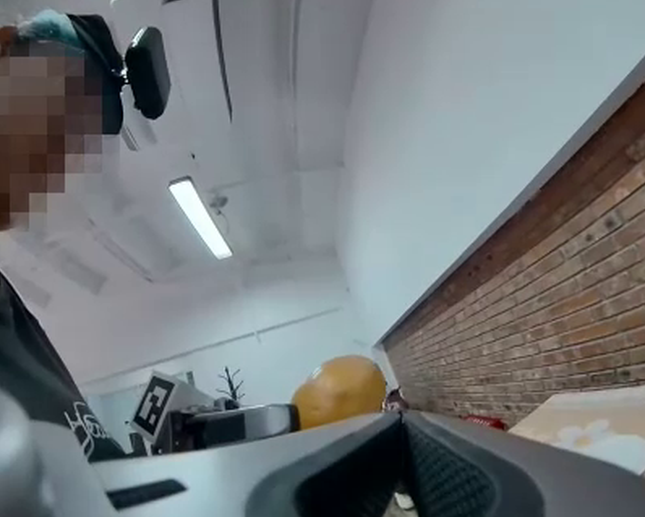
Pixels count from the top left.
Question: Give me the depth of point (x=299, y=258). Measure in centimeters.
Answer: Looks like 406.3 centimeters.

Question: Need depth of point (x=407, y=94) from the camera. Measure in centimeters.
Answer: It's about 115.5 centimeters away.

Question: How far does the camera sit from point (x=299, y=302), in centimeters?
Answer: Roughly 369.6 centimeters from the viewpoint.

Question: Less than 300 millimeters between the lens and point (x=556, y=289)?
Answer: no

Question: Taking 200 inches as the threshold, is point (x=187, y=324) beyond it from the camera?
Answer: no

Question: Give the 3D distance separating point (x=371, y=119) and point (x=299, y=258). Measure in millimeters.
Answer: 2692 millimeters

